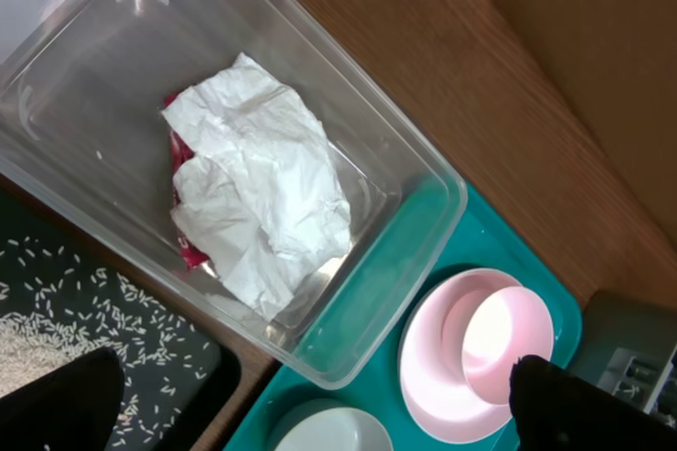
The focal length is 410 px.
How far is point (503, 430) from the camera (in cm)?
47.3
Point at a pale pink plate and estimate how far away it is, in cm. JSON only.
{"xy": [455, 417], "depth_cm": 44.3}
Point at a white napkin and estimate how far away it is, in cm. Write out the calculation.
Position in the image: (262, 212)
Edge pixels: (183, 91), (321, 265)
Apparent size = √((321 - 183)² + (265 - 91)²) = 222 px
Physical size ≈ 17.7 cm
Depth = focal length × physical size / apparent size = 410 × 17.7 / 222 = 32.7 cm
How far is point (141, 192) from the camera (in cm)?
32.1
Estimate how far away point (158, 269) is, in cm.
28.9
